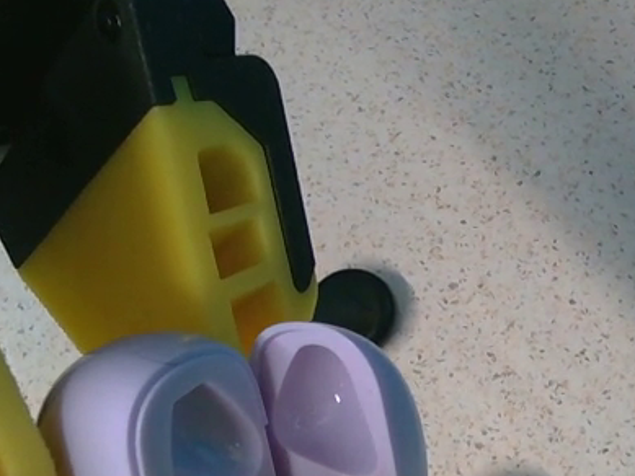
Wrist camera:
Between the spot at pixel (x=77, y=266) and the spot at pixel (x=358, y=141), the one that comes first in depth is the spot at pixel (x=77, y=266).
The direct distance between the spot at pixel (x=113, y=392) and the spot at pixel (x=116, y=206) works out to 1.3in.
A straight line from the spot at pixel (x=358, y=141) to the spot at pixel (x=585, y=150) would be 5.3in long.
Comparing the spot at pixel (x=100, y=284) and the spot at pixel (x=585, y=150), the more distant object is the spot at pixel (x=585, y=150).
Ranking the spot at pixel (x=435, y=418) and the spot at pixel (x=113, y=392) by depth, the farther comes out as the spot at pixel (x=435, y=418).
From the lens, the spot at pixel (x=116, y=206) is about 4.0in away.
